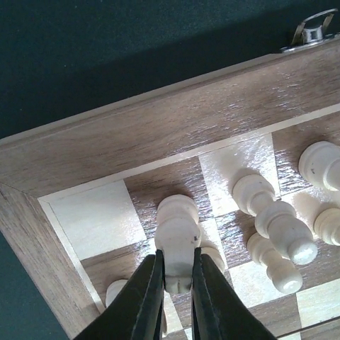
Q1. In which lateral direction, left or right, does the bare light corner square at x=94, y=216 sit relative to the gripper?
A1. Left, no doubt.

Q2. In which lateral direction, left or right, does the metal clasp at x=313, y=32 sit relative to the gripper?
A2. Right, no doubt.

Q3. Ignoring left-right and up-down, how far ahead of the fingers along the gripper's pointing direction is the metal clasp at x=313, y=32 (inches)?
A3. 1.9 inches or so.

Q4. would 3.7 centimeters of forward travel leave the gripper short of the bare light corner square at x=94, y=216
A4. no

